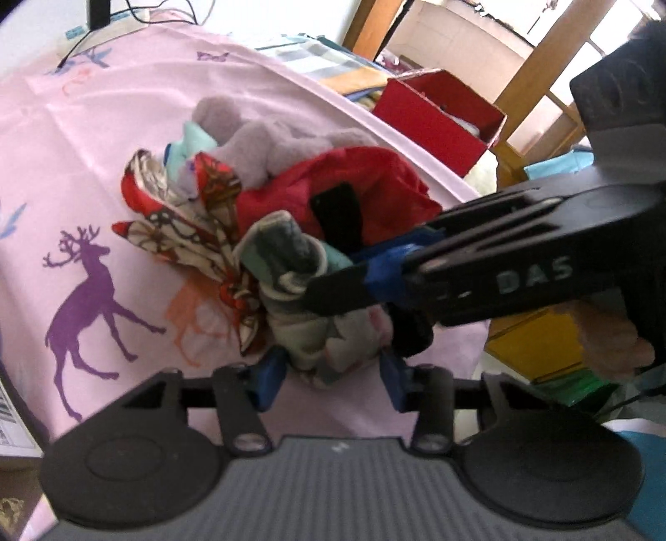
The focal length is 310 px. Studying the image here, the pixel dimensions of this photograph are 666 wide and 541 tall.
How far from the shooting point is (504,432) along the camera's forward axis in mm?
56

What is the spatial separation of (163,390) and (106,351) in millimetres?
99

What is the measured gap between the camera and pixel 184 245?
15.7 centimetres

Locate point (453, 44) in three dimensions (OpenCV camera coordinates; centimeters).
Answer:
(78.4, -162.8, 162.0)

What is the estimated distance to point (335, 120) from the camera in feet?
0.979

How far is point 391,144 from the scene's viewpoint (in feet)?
1.000

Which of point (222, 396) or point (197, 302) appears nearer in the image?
point (222, 396)

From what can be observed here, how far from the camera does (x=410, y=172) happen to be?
7.22 inches

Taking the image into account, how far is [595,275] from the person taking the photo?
64mm

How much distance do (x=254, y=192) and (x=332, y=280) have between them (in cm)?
6.8

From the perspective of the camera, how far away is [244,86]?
283 mm

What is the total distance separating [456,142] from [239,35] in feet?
2.079

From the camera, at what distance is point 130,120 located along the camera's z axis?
21.3 centimetres

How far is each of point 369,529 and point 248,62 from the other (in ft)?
1.415

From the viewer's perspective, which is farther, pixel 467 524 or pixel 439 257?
pixel 439 257

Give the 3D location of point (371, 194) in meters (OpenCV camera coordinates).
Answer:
(0.018, -0.048, 0.180)

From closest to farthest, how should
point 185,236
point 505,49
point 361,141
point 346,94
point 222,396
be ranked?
point 222,396
point 185,236
point 361,141
point 346,94
point 505,49
